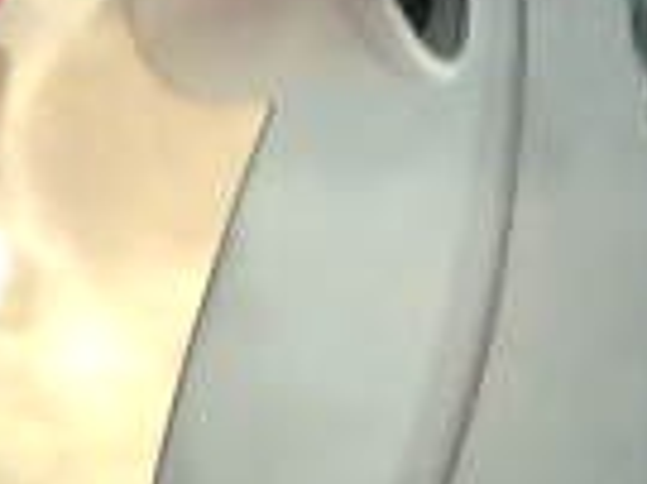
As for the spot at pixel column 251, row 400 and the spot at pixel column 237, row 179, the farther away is the spot at pixel column 251, row 400.
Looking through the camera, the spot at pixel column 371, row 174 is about 80.9cm away.
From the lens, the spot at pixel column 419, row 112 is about 77.9cm away.
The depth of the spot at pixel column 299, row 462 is 72.0cm.
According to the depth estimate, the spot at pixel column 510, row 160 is 64.0cm from the camera.
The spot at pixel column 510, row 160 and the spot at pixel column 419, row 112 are 24.6cm apart.
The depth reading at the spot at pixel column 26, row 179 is 19.9cm.
